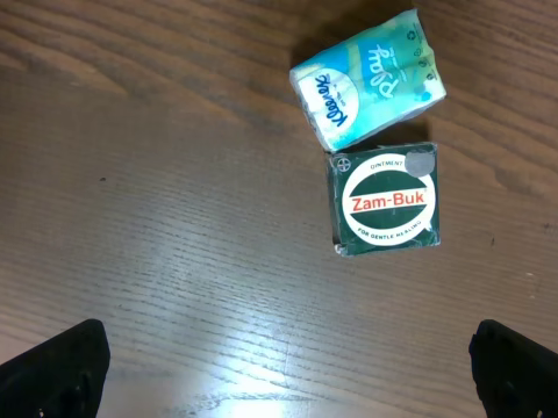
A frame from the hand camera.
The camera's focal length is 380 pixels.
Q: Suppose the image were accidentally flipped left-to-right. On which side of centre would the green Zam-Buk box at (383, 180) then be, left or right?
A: left
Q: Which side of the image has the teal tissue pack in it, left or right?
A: right
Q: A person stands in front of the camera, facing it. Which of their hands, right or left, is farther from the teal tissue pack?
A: right
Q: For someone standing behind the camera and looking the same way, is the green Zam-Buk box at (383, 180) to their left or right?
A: right
